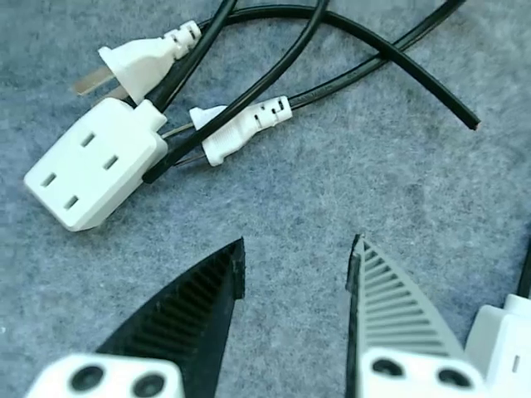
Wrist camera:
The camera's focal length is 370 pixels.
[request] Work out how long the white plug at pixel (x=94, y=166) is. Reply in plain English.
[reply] 0.058 metres or so.
